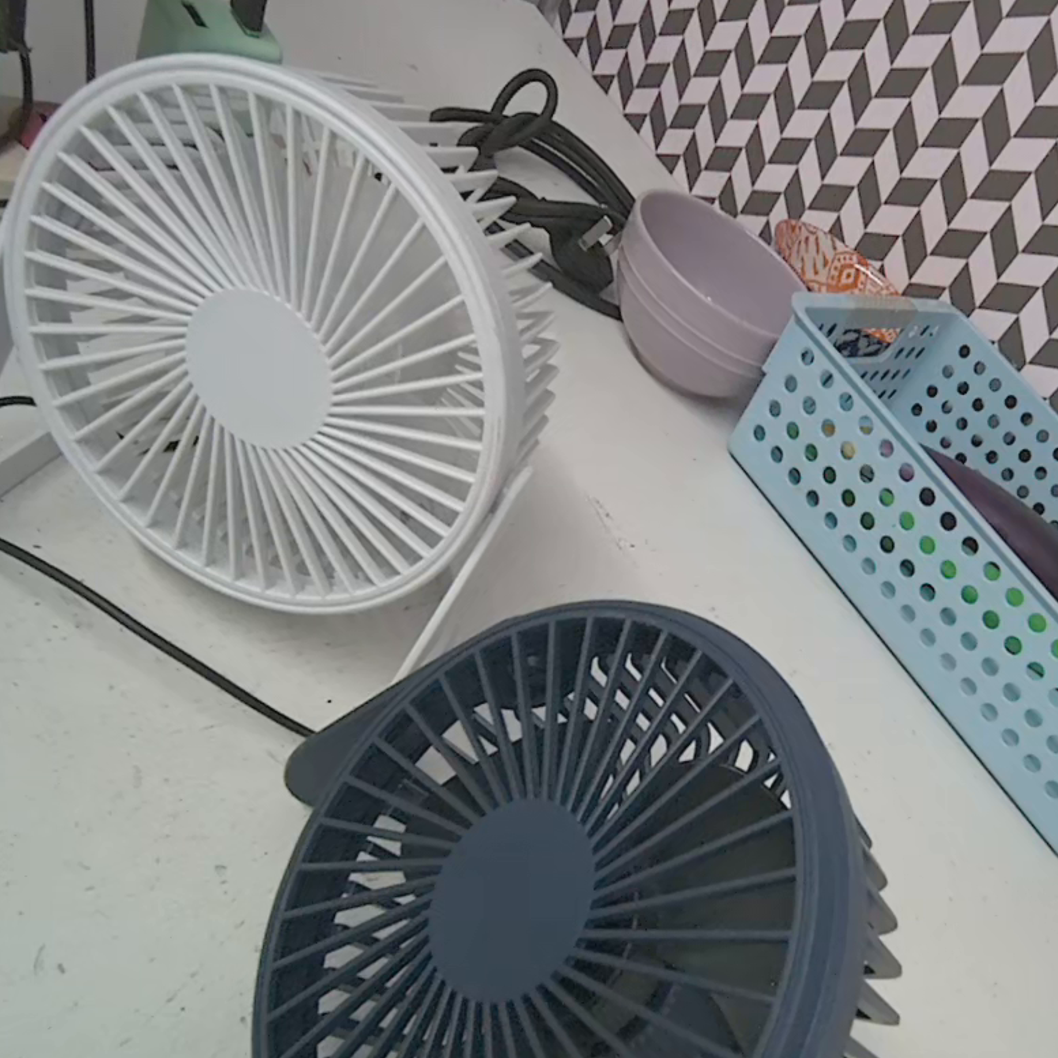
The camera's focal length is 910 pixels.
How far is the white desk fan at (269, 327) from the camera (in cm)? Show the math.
True span ≈ 12.9 cm
Edge pixels: (185, 572), (353, 84)
Apparent span = √((353 − 185)² + (572 − 84)²) = 516 px
Distance = focal length × true span / apparent span = 910 × 12.9 / 516 = 22.8 cm
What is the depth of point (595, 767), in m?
0.178
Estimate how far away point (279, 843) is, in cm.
25.2
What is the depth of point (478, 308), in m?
0.217
